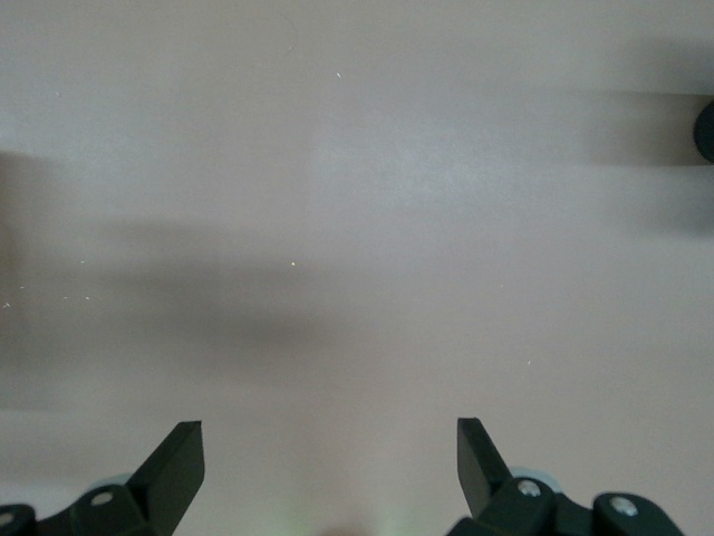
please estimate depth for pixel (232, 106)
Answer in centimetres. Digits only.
60.2
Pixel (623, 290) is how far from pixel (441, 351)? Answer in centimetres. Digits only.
28.6
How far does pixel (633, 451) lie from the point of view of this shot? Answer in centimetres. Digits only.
68.0
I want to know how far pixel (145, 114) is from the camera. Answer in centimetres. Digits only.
60.3
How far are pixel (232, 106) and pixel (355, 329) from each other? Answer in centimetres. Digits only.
36.5
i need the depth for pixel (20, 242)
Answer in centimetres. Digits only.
63.0
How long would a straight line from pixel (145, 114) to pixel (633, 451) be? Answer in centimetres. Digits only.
89.8
